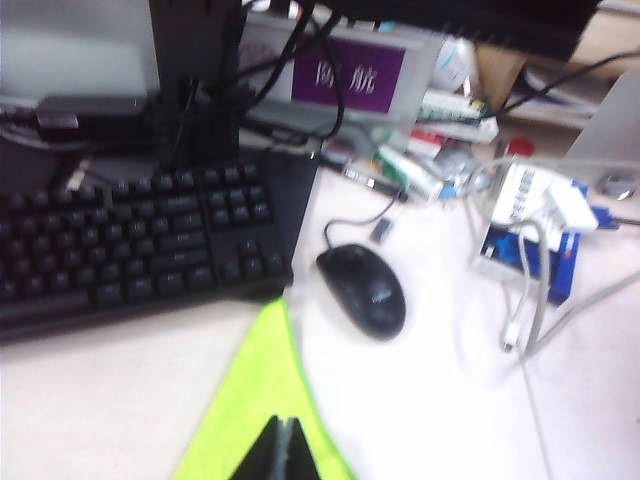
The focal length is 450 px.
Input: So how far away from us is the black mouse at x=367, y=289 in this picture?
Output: about 414 millimeters
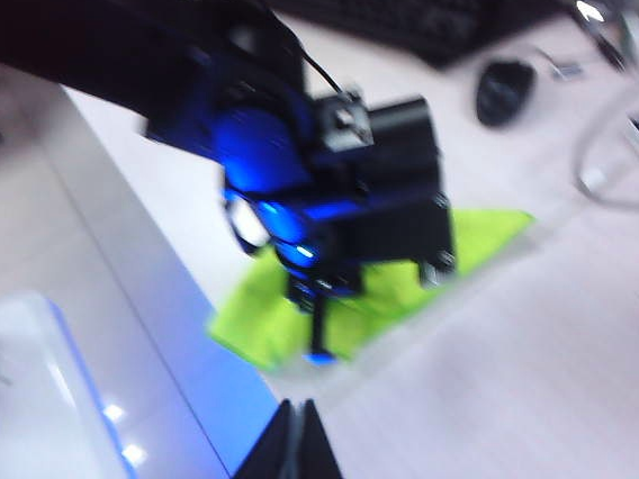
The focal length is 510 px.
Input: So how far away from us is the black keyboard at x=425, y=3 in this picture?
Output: about 640 millimeters
